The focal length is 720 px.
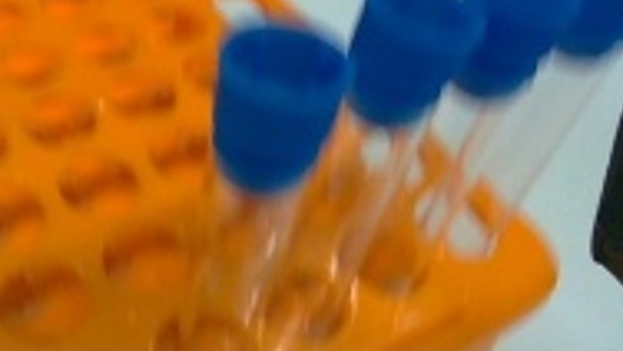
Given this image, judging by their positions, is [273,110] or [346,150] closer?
[273,110]

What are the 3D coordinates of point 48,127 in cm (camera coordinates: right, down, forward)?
(-6.4, -1.1, 16.9)

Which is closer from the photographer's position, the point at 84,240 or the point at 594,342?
the point at 84,240

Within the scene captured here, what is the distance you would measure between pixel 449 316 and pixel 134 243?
0.215 ft

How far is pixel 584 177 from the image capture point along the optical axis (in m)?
0.27

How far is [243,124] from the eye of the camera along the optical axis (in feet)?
0.28

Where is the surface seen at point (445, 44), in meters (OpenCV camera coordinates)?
(0.017, -0.017, 0.094)

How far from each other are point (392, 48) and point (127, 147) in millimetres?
88

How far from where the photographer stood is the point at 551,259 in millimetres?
173

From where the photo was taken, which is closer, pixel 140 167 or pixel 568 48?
pixel 568 48

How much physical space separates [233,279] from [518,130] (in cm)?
6.5

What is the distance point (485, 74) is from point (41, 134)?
105mm

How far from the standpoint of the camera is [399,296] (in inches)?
6.08

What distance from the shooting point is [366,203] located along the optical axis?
0.390ft

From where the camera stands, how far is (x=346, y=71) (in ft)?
0.28

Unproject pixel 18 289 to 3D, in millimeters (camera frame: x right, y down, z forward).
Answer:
(-57, 23, 137)

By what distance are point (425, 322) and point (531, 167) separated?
0.122 feet

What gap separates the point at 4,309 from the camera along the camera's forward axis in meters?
0.13

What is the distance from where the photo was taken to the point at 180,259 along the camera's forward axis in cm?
15.2

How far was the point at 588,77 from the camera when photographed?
13.4 centimetres

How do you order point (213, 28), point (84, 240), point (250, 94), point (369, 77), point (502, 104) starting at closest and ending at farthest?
1. point (250, 94)
2. point (369, 77)
3. point (502, 104)
4. point (84, 240)
5. point (213, 28)

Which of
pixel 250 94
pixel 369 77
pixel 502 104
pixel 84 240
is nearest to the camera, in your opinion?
pixel 250 94
